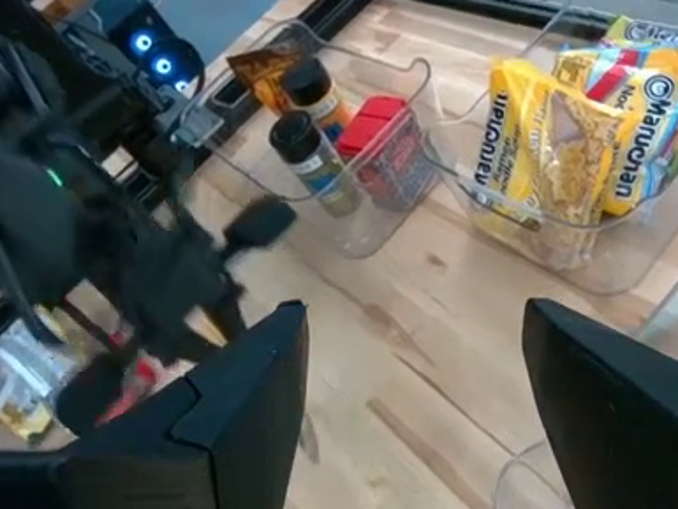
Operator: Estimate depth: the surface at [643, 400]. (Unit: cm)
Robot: 7.2 centimeters
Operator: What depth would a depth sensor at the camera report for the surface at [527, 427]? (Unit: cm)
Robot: 38.2 centimeters
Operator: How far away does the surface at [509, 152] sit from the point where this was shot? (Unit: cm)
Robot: 41.6 centimeters
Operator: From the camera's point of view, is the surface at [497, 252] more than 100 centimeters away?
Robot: no
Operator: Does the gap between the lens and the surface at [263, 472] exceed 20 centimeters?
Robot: no
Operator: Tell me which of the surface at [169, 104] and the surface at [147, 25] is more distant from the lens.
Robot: the surface at [147, 25]
